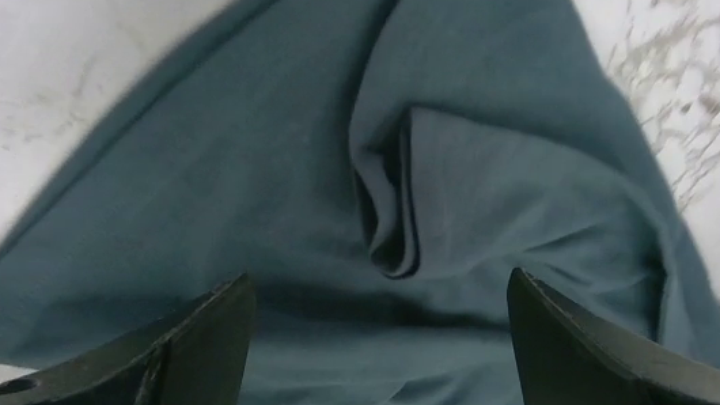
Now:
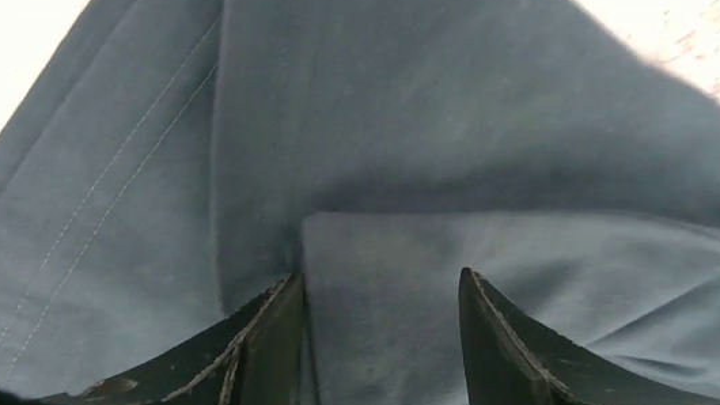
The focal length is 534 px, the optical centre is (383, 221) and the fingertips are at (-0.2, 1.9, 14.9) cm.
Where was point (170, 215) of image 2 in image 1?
[325, 92]
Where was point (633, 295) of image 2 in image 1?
[569, 216]
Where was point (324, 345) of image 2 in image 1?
[419, 201]
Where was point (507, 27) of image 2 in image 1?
[551, 27]
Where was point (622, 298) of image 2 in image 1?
[563, 217]
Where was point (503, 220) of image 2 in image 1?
[520, 139]
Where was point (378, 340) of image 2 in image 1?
[444, 207]
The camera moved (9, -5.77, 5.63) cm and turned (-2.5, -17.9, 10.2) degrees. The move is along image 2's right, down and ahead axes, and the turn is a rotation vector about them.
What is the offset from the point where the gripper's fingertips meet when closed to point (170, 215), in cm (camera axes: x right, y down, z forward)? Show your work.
Same point in image 1: (325, 92)
Lens distortion: small
With the camera's turn undone = (325, 92) rotated by (2.5, 17.9, -10.2) degrees = (468, 63)
Disparity in x = 468 − 170 = 298 px
Pixels from centre = 468 − 383 = 85 px
Depth = (focal length × move right − pixels from centre × move ahead) ÷ disparity = (534 × 9 − 85 × 5.63) ÷ 298 = (4806 − 478.55) ÷ 298 = 4327.45 ÷ 298 = 14.5 cm
Right of the camera = (x − centre x) × depth ÷ focal length = (170 − 383) × 14.5 ÷ 534 = -5.8 cm
Down from the camera = (y − centre y) × depth ÷ focal length = (215 − 221) × 14.5 ÷ 534 = -0.2 cm
Offset = (right, down, depth) − fingertips = (-5.8, -0.2, 14.5) − (-0.2, 1.9, 14.9) = (-5.6, -2.1, -0.4) cm
Between the fingers? no
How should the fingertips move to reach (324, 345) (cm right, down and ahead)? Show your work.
Same point in image 1: (419, 201)
Lens distortion: small
With the camera's turn undone = (419, 201) rotated by (2.5, 17.9, -10.2) degrees = (589, 153)
Disparity in x = 589 − 324 = 265 px
Pixels from centre = 589 − 383 = 206 px
Depth = (focal length × move right − pixels from centre × move ahead) ÷ disparity = (534 × 9 − 206 × 5.63) ÷ 265 = (4806 − 1159.78) ÷ 265 = 3646.22 ÷ 265 = 13.8 cm
Right of the camera = (x − centre x) × depth ÷ focal length = (324 − 383) × 13.8 ÷ 534 = -1.5 cm
Down from the camera = (y − centre y) × depth ÷ focal length = (345 − 221) × 13.8 ÷ 534 = 3.2 cm
Offset = (right, down, depth) − fingertips = (-1.5, 3.2, 13.8) − (-0.2, 1.9, 14.9) = (-1.3, 1.3, -1.1) cm
Between the fingers? yes
